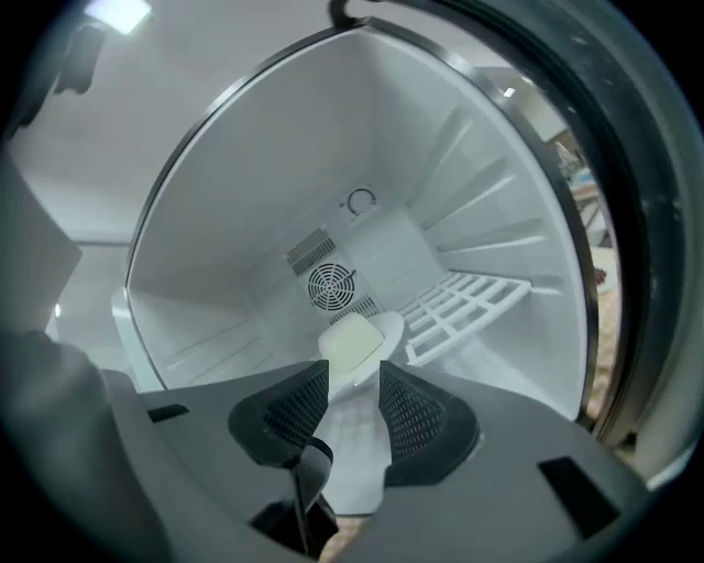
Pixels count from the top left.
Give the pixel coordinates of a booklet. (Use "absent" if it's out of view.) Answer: absent
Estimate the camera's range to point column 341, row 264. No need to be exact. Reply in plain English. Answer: I'd estimate 28 cm.
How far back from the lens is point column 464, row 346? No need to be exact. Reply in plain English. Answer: It's 26 cm away.
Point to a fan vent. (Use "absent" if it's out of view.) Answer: column 327, row 287
